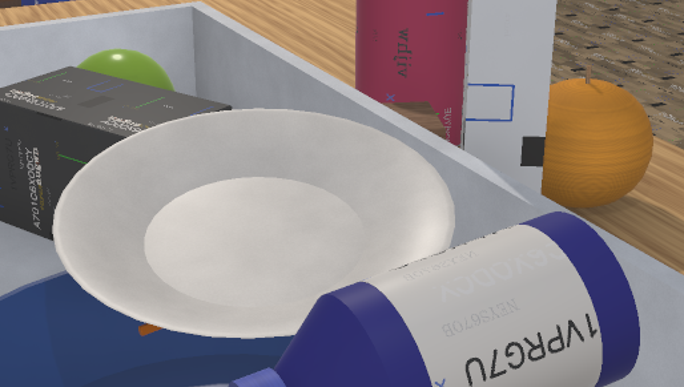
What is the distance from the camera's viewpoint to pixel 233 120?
1.812 feet

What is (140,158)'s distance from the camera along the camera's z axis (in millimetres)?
528

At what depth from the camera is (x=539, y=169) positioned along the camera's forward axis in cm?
57.3

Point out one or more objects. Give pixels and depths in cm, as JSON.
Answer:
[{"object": "can", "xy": [414, 37], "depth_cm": 73.1}, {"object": "plate", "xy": [246, 218], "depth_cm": 50.9}, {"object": "bottle", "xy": [449, 349], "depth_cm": 36.5}]

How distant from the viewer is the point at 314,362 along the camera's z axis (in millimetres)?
367

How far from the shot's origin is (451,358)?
0.36m

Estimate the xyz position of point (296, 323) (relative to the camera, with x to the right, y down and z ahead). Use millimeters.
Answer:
(-17, 48, 432)

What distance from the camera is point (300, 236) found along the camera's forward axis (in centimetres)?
49.9

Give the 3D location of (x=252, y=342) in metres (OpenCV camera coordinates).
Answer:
(-0.040, 0.066, 0.523)

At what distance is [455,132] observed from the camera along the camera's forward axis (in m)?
0.77

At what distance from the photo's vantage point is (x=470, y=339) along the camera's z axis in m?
0.37
